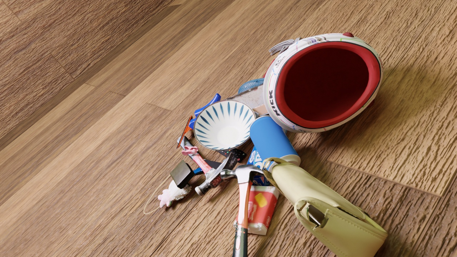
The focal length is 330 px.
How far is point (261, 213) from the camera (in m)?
0.739
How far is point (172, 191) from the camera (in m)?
0.900
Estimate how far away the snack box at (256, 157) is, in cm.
87.0
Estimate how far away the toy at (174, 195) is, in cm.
94.1
